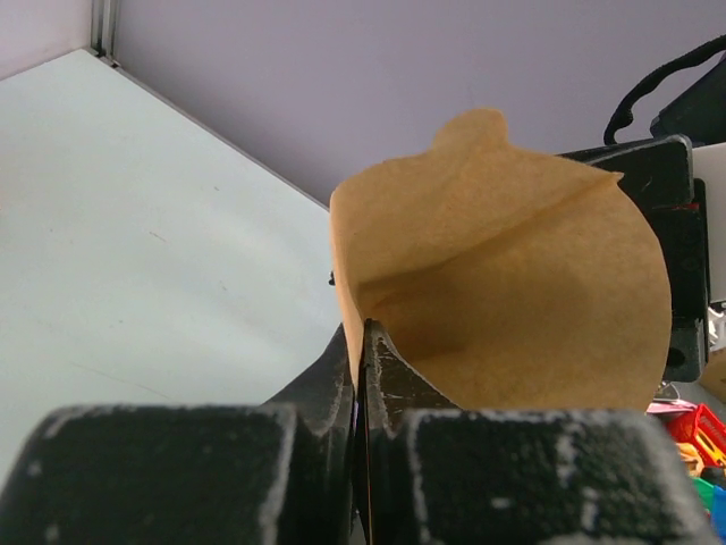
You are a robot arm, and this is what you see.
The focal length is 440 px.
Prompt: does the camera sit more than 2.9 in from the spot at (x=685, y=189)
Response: yes

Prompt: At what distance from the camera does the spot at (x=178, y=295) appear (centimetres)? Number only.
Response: 59.2

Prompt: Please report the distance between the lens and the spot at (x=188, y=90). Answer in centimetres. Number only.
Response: 81.2

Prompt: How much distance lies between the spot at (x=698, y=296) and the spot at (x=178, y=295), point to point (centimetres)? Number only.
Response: 57.0

